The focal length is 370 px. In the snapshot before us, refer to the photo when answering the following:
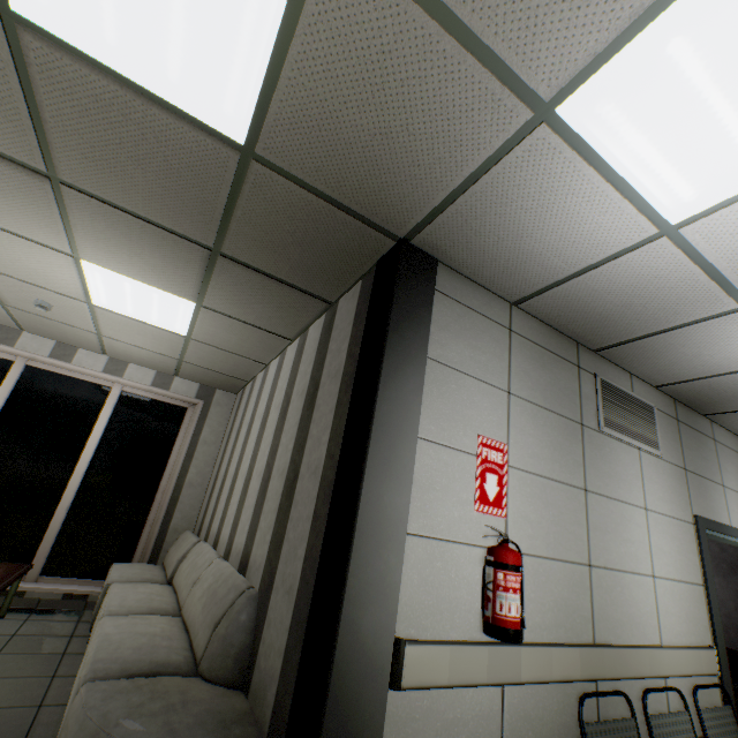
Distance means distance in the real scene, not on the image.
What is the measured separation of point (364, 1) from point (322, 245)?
4.31ft

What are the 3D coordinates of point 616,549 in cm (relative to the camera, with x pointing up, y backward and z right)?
(-130, -266, 179)

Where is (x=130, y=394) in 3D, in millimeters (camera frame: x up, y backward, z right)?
(-410, -5824, -3758)

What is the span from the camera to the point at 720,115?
1423mm

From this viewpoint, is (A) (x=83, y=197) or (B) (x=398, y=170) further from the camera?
(A) (x=83, y=197)

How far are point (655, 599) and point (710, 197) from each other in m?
2.77

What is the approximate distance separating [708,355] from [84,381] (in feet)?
24.5

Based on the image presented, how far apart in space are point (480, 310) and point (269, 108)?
1.70 m

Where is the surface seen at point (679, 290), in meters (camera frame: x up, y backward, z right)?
(0.50, -2.32, 1.95)

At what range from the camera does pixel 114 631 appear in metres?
2.69

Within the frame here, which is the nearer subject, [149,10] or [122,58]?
[149,10]

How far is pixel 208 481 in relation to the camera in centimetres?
590

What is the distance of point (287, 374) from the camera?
3.79 metres

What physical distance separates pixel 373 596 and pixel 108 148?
106 inches

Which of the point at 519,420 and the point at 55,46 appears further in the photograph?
the point at 519,420

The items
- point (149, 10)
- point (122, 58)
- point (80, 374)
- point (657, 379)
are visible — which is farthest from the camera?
point (80, 374)

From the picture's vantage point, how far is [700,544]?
128 inches

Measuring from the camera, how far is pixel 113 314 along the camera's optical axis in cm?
412

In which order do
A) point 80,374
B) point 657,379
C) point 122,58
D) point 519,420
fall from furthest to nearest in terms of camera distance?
point 80,374 → point 657,379 → point 519,420 → point 122,58

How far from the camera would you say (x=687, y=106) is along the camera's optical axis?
1.41 m

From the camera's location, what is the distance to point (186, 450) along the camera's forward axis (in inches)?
230

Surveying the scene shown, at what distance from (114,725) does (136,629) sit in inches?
47.2

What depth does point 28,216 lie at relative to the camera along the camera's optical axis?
273 centimetres
